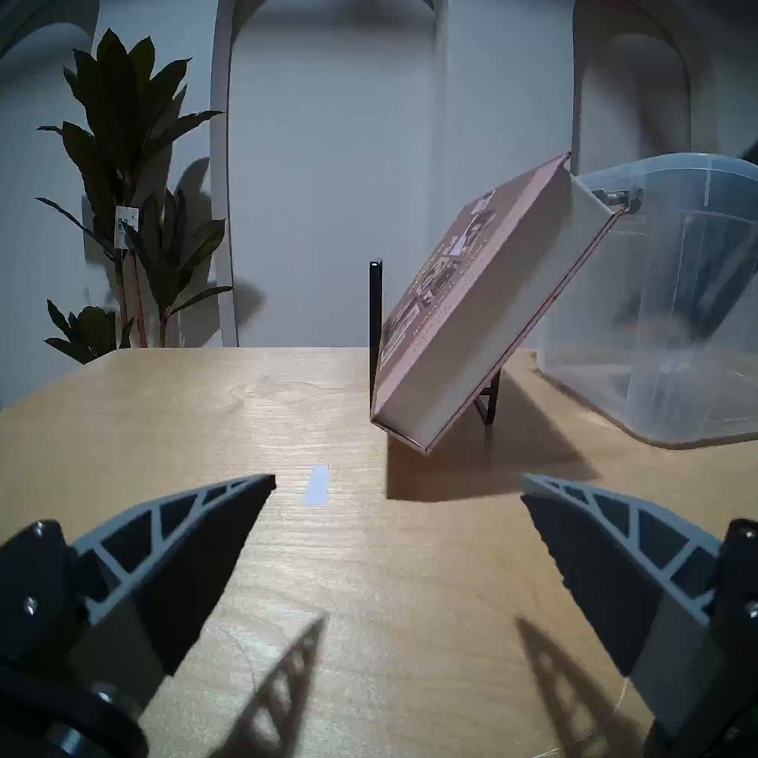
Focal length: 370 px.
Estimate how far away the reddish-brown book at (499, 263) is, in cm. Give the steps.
Actual size ~ 16.3 cm
Edges: (375, 423), (570, 174)
Size in pixels = sqrt((570 - 375)**2 + (423 - 174)**2) = 316 px
Depth = focal length * actual size / size in pixels = 370 * 16.3 / 316 = 19.1 cm
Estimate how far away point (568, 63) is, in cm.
118.5
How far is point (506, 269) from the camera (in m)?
0.182
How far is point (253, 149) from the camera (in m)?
1.307
